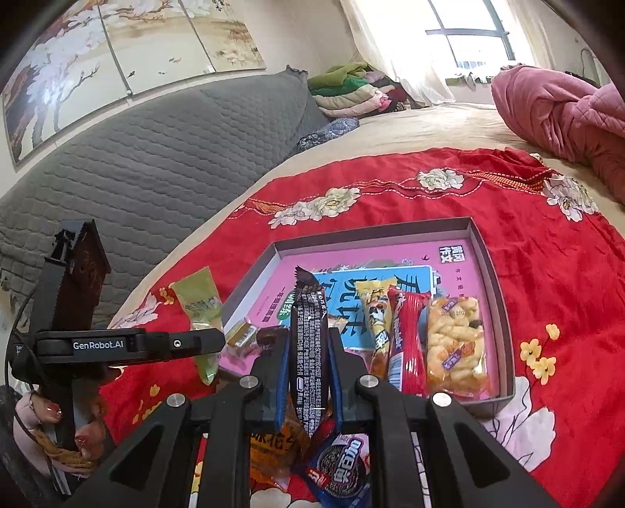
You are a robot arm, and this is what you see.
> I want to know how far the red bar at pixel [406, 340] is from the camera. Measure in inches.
About 5.8 inches
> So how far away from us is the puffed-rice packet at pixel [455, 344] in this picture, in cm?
About 14.2 centimeters
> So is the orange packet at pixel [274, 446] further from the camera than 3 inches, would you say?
Yes
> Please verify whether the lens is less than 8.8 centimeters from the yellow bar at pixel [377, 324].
No
